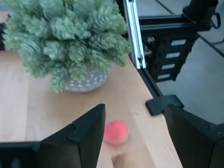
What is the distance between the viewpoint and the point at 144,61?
0.30m

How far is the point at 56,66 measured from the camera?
0.571 feet

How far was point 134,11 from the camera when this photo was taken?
0.979 ft

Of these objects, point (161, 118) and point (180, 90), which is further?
point (180, 90)

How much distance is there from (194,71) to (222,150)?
1.57 meters

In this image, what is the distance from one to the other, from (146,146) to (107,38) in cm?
13.8

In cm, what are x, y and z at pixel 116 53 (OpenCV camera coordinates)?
(0.6, -3.7, 18.5)

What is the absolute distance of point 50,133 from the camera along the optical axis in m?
0.20

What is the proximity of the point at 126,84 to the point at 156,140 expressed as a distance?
0.10 m

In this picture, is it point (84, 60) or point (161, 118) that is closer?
point (84, 60)

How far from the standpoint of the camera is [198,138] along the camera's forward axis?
0.07 m

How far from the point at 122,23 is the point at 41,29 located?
0.300 feet

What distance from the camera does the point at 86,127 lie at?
70 mm

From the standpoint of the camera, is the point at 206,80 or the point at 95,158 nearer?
the point at 95,158

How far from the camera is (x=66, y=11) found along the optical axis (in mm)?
156

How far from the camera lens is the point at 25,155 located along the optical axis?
36 millimetres

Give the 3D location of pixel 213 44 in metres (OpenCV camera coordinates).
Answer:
(1.247, -0.486, 1.759)
